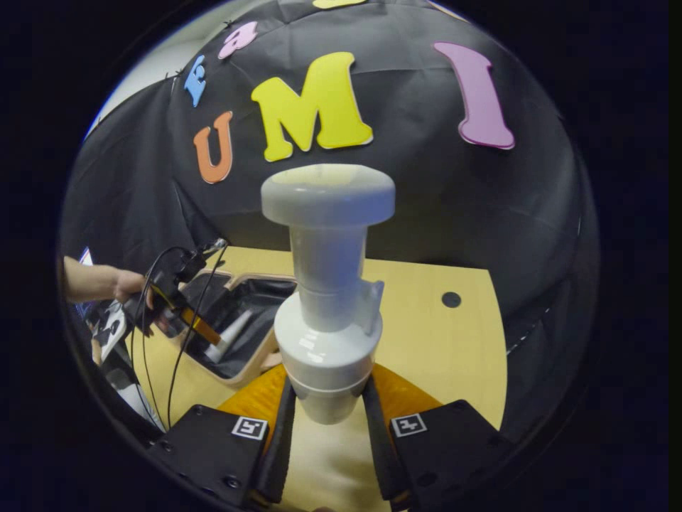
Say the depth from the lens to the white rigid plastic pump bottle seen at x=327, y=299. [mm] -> 70 millimetres.
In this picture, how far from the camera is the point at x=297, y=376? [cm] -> 8.7 centimetres.
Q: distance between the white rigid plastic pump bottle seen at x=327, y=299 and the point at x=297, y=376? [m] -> 0.049 metres.
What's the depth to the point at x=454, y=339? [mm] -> 433 millimetres.
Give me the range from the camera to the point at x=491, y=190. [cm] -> 49.8 centimetres.
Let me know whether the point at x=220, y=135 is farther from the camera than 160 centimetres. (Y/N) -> N.
